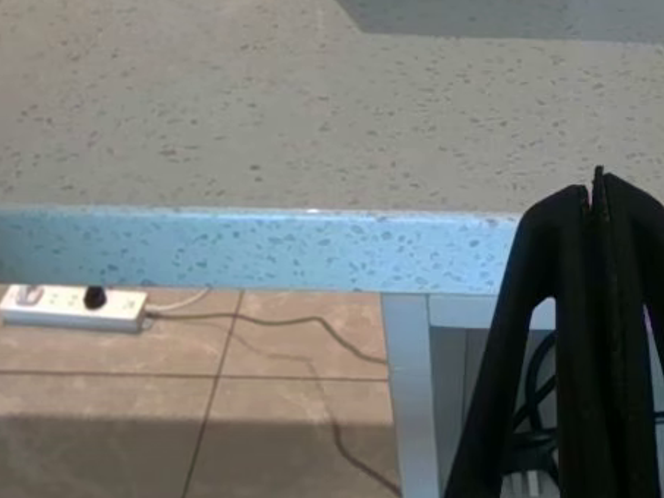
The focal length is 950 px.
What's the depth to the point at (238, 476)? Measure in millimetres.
1112
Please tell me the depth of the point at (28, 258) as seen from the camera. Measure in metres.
0.374
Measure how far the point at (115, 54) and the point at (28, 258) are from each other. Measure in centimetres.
9.3
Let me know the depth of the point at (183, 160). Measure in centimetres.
36.2
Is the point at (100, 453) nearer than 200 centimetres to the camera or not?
yes
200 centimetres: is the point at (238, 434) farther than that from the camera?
no
